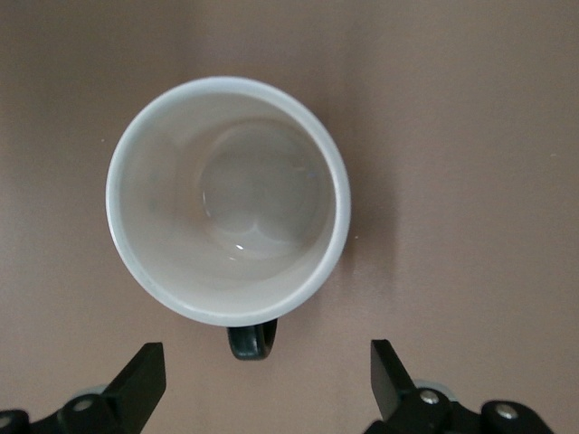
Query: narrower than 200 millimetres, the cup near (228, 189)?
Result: yes
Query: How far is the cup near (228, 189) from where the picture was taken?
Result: 220 millimetres
